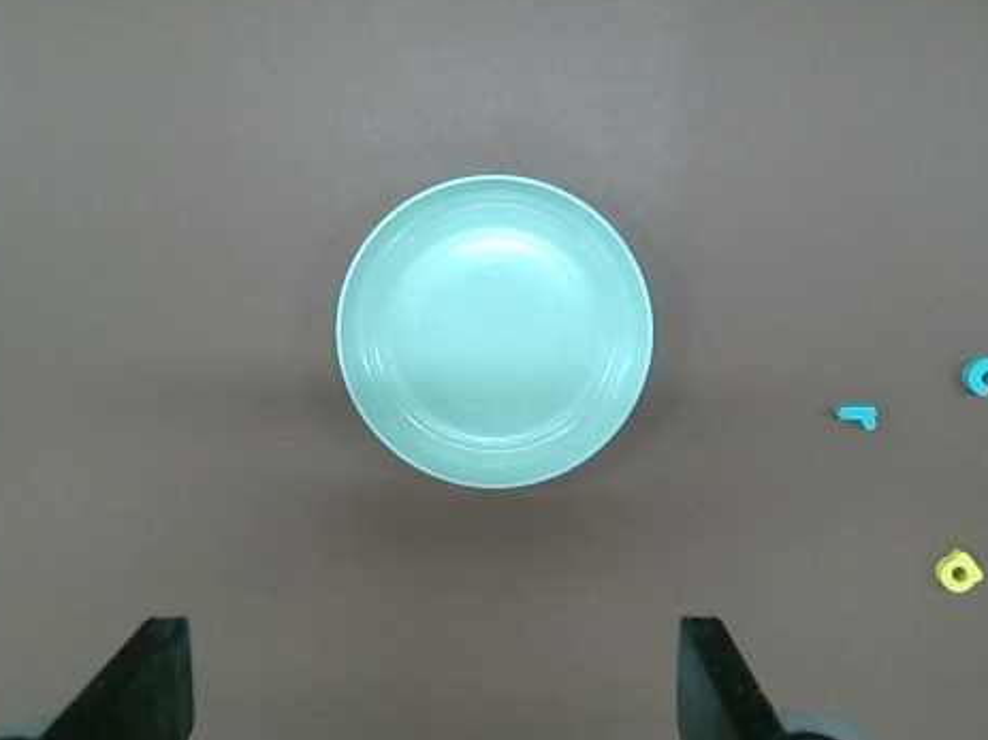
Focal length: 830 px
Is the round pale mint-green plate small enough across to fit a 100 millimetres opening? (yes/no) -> No.
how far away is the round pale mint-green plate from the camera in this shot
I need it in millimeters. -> About 537 millimetres.
